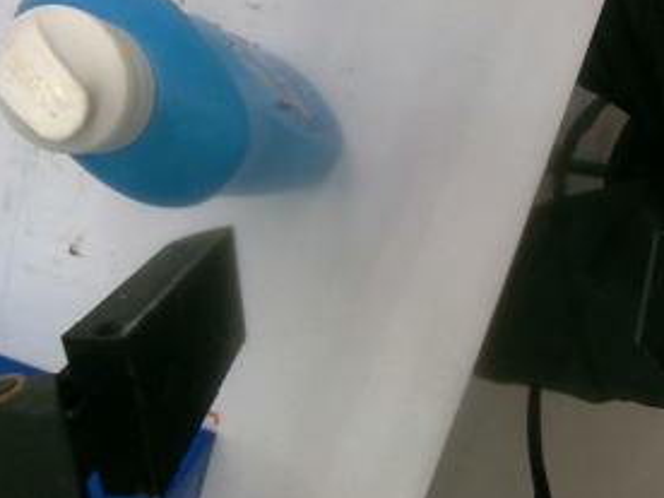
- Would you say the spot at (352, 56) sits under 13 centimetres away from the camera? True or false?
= false
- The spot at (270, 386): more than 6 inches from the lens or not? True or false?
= true
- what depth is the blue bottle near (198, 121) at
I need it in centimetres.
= 14.0
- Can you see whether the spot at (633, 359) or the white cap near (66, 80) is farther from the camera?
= spot at (633, 359)
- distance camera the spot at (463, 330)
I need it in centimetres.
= 30.8
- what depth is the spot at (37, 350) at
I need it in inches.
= 14.2
